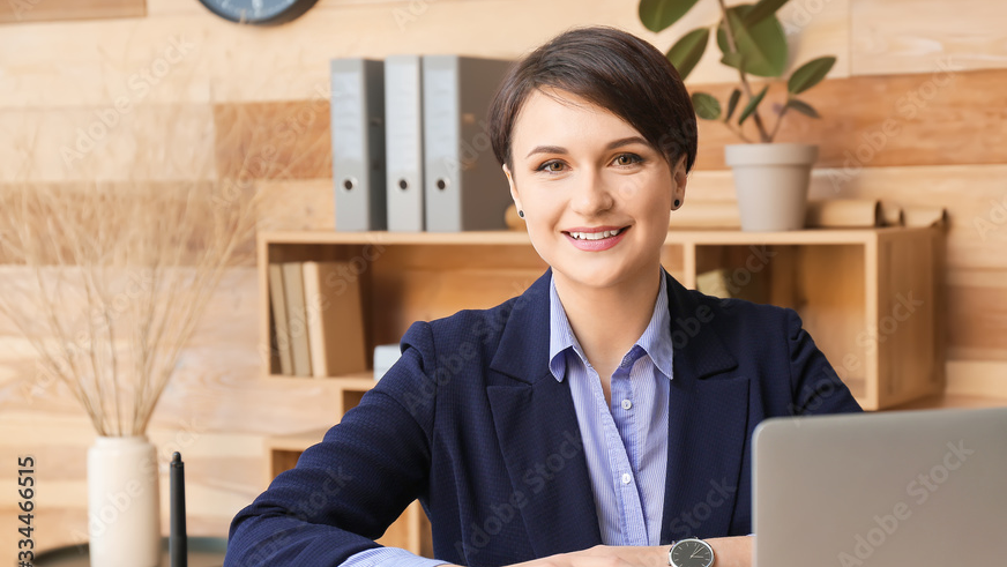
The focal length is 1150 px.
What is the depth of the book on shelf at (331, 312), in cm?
260.9
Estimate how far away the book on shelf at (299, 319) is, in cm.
259.0
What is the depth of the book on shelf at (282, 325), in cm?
260.2
